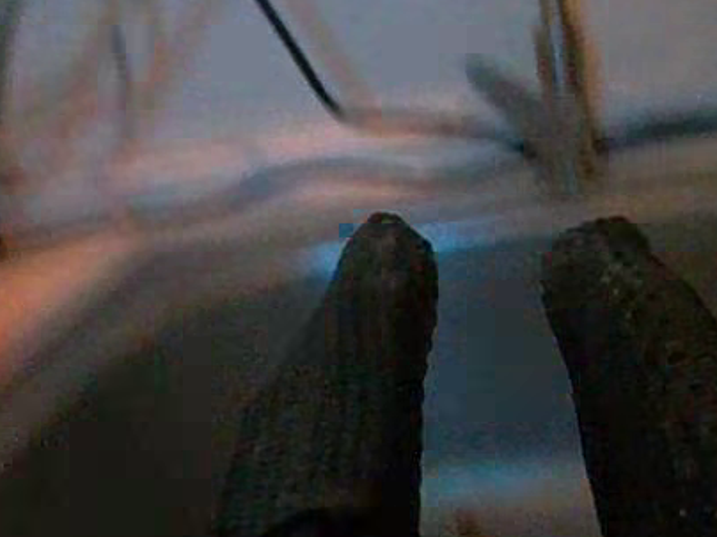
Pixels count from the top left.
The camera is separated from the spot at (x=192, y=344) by 0.378 meters.
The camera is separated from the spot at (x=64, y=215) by 0.508 meters.
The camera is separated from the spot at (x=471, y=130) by 0.430 meters.
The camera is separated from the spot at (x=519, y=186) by 0.404 meters.
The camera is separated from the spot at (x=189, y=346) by 0.376 meters.
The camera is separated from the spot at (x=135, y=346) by 0.358 meters.
